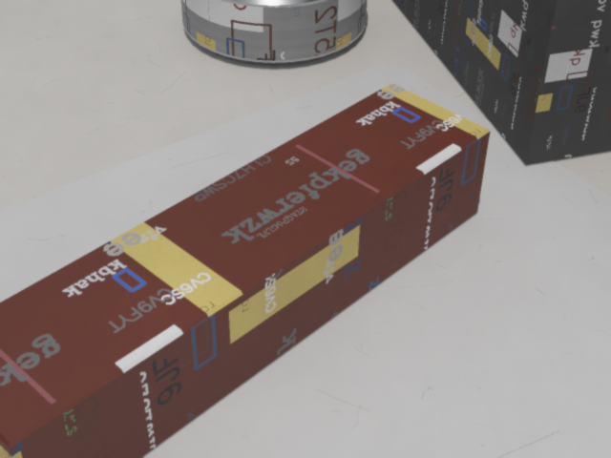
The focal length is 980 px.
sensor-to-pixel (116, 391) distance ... 24.4 cm
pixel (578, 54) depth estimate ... 34.7 cm
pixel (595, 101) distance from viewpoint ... 36.3 cm
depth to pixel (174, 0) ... 47.7 cm
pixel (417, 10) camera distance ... 44.9 cm
